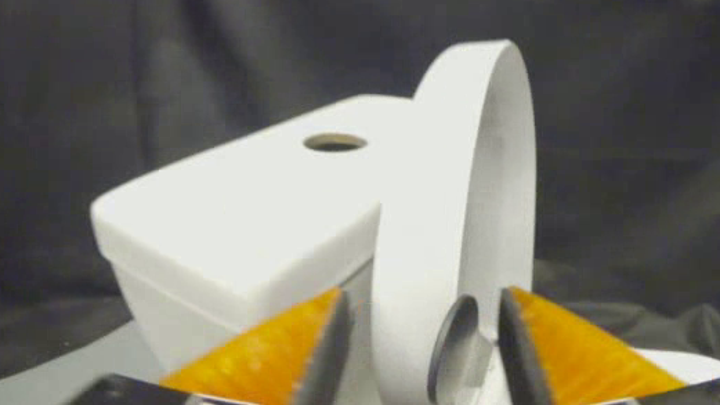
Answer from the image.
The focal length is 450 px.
distance from camera to pixel (719,108)? Reply in plain English. Close to 70.7 centimetres.
Can you tell if pixel (676,21) is closer to the camera than pixel (83,138)? Return a boolean. true
How far off is pixel (263,396) from whoever took this picture? Reply in plain English. About 9.7 centimetres.
distance from camera to pixel (245,68)? Reply in plain English. The depth is 96.4 centimetres.
Along the viewing direction, how far away is pixel (716,213)? Reply in plain English. About 82.1 centimetres.
Camera distance of pixel (98,108)? Reply in plain English. It's about 93.6 centimetres away.
In three-dimensional space, how far apart are pixel (676,21) and pixel (263,396)? Reply in plain English. About 96.1 centimetres, straight-line.
